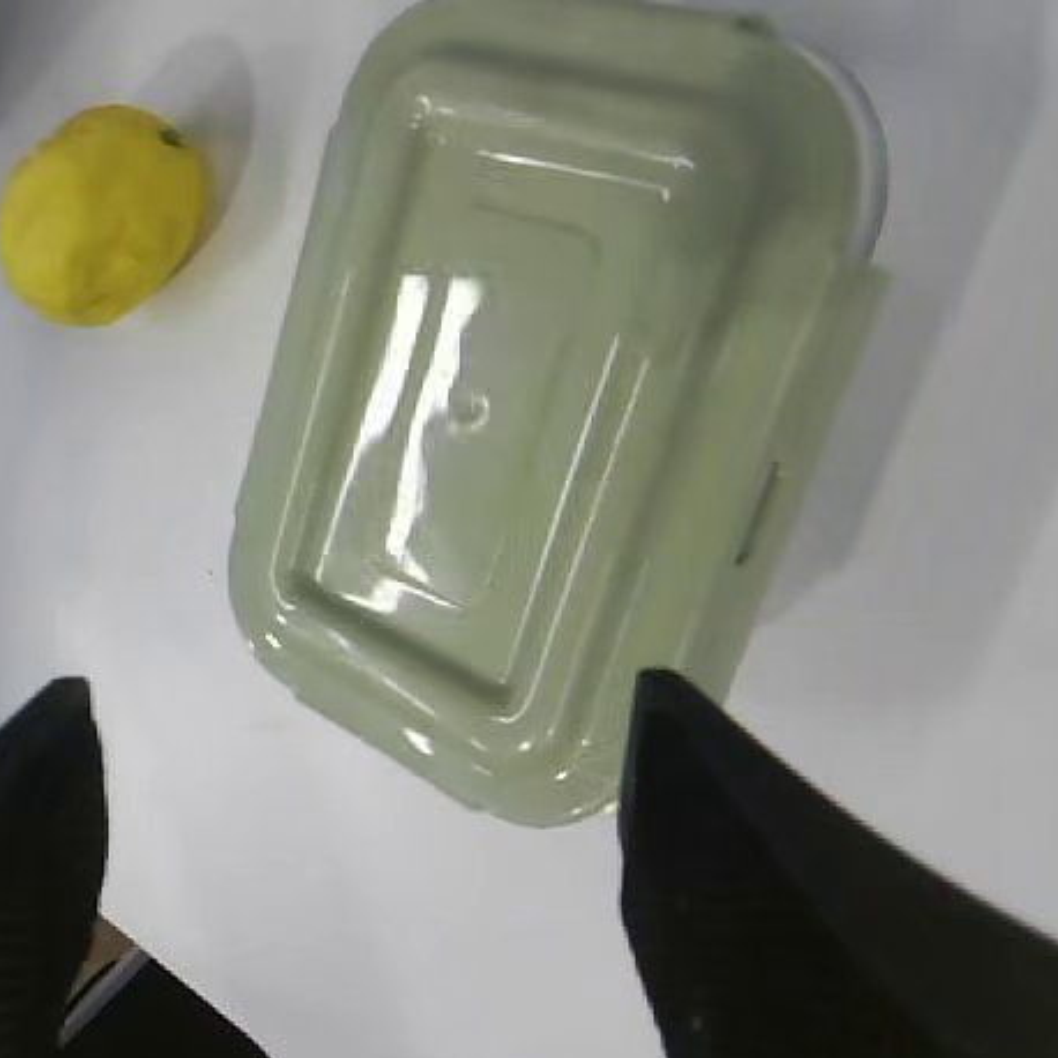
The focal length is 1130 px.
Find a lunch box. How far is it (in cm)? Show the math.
Pixel: (546, 414)
Opposite edges: (294, 289), (804, 488)
Size in the image = sqrt((804 - 294)^2 + (488 - 289)^2) = 547 px
Real size: about 10.7 cm
Distance from the camera = focal length * real size / size in the image = 1130 * 10.7 / 547 = 22.1 cm
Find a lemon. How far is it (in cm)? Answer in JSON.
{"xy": [98, 213], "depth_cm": 29.3}
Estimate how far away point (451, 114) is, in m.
0.213
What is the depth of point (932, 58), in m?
0.214
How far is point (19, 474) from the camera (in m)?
0.387
